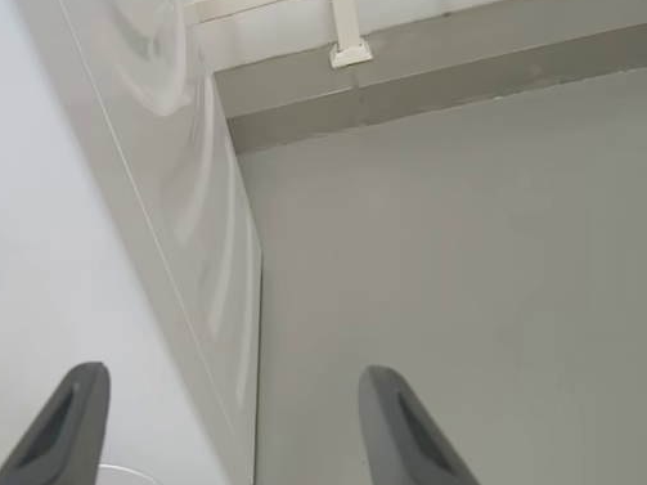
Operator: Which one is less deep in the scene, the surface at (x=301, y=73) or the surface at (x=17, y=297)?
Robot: The surface at (x=17, y=297)
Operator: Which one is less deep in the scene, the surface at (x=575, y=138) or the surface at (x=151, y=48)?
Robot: The surface at (x=151, y=48)
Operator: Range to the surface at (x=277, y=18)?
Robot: Approx. 110.7cm
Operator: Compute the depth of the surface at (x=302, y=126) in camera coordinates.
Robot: Approx. 104.1cm
